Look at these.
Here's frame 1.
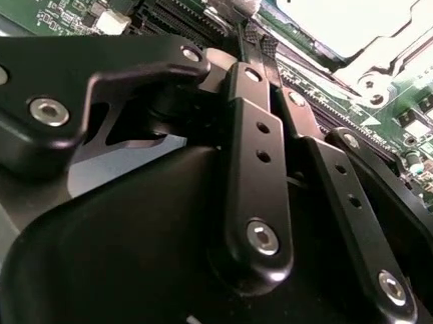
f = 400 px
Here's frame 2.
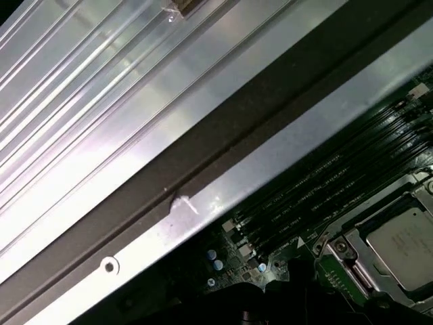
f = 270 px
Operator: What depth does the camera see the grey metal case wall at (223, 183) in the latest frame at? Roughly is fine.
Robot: It's roughly 6 cm from the lens.
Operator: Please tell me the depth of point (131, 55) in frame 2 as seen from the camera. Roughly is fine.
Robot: Close to 26 cm.
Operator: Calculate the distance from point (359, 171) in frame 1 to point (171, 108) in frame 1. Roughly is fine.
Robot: roughly 6 cm
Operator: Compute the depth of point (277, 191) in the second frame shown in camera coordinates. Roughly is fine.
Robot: It's 20 cm away.
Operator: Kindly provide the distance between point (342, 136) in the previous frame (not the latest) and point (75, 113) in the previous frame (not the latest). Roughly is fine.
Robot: approx 9 cm
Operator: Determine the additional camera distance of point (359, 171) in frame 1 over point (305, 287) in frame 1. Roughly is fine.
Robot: Looks like 4 cm.
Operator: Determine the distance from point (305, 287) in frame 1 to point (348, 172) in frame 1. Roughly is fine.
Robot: They're about 4 cm apart.
